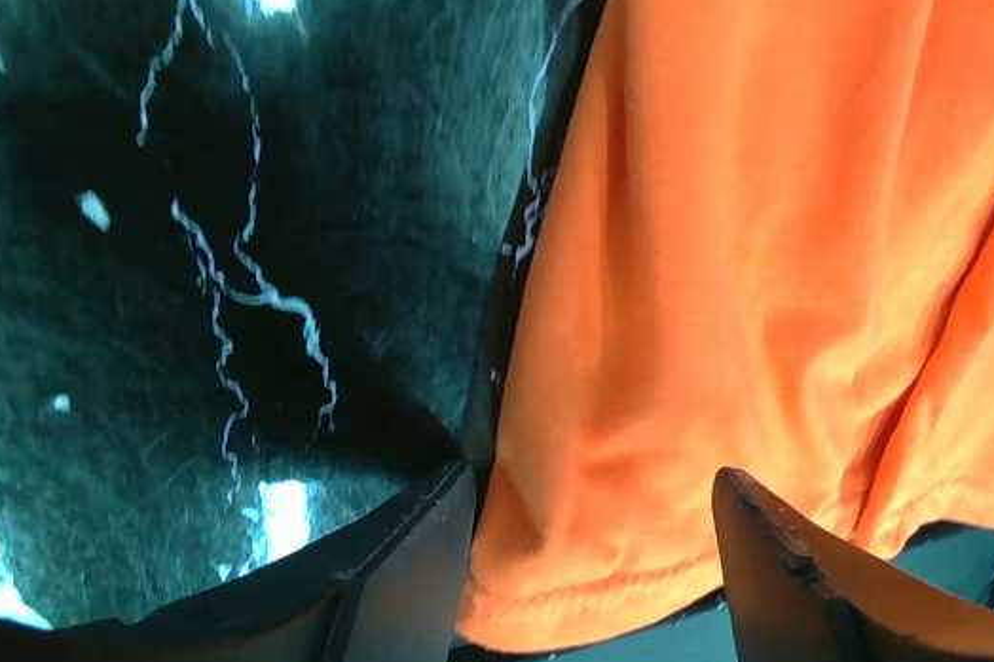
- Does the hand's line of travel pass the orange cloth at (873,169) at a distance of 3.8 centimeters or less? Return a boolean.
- false
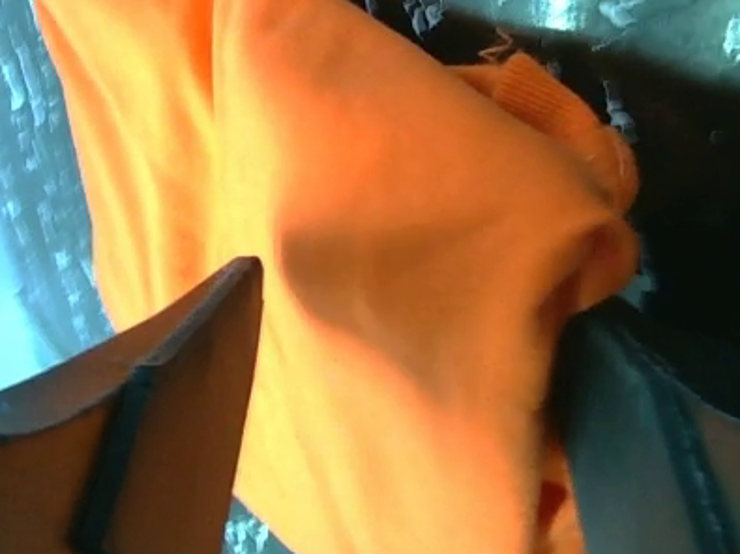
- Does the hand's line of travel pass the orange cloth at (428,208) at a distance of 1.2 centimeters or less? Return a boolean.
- false
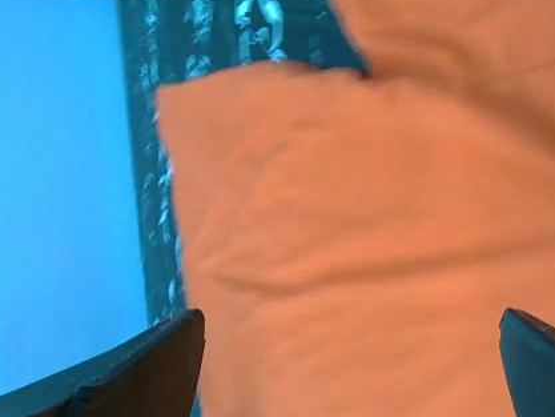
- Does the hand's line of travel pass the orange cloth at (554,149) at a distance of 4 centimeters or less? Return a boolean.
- false
